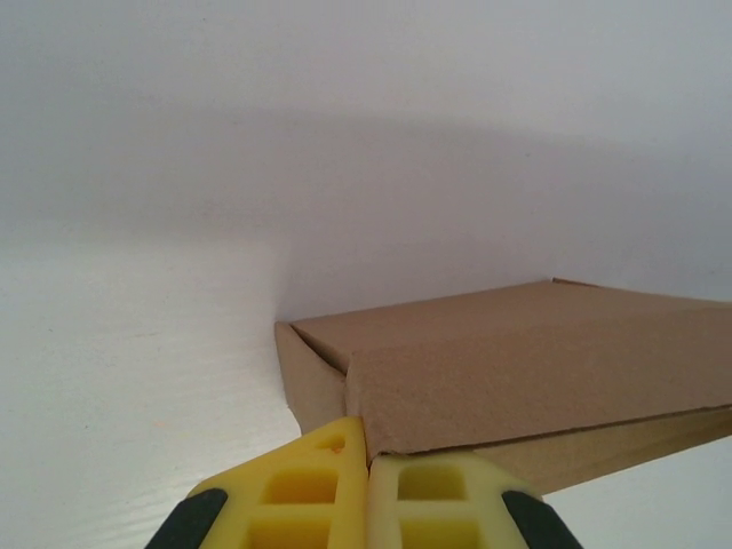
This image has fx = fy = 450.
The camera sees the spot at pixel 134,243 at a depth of eighteen centimetres.
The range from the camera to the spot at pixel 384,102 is twenty-one centimetres.
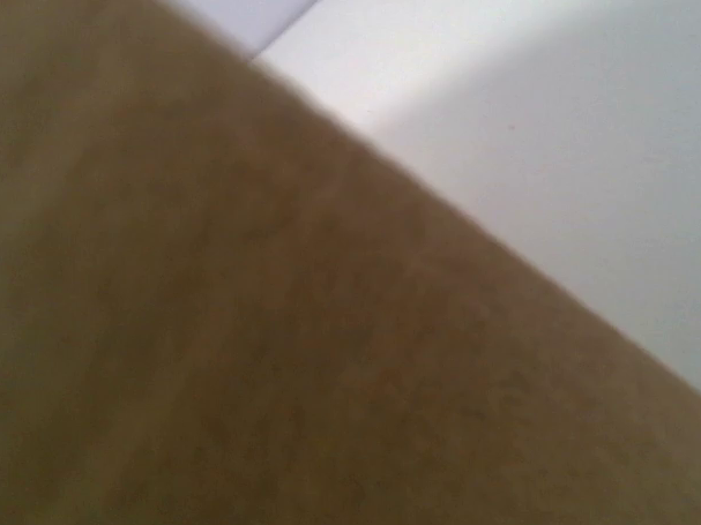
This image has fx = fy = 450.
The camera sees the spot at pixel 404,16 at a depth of forty centimetres.
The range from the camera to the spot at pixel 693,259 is eighteen centimetres.
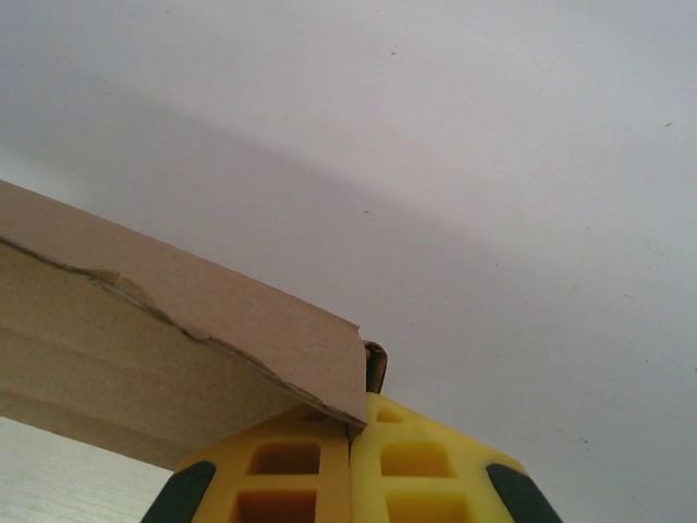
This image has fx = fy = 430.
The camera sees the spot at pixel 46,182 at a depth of twenty-one centimetres.
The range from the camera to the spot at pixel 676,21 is twenty-nine centimetres.
